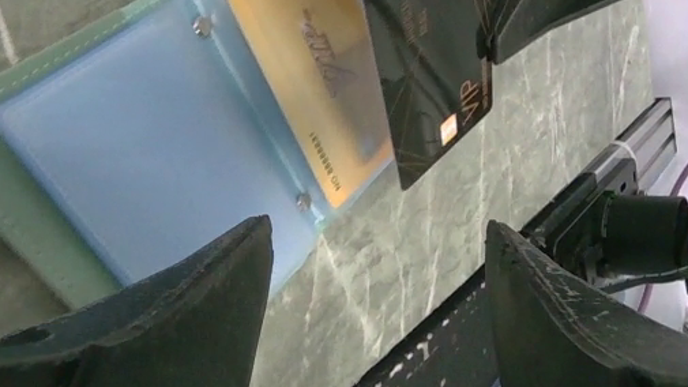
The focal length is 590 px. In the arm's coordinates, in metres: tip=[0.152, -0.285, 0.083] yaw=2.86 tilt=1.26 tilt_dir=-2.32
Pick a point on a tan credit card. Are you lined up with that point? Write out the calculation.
Tan credit card: at (296, 8)
Spot straight below the gripper: (206, 229)
Offset right in the image ≈ 0.017 m
Offset up in the image ≈ 0.076 m
Image right, in the arm's axes = (cos(yaw), sin(yaw)) = (cos(2.86), sin(2.86)) = (-0.961, 0.278)
Image up, in the arm's axes = (-sin(yaw), cos(yaw)) = (-0.278, -0.961)
Move = offset right × image right + offset up × image up = 0.017 × (-0.961, 0.278) + 0.076 × (-0.278, -0.961) = (-0.037, -0.068) m
New position = tip + move = (0.152, -0.285) + (-0.037, -0.068) = (0.115, -0.353) m
Distance to move = √((-0.037)² + (-0.068)²) = 0.077 m
Lined up (within 0.02 m)? 0.077 ≥ 0.02, so no
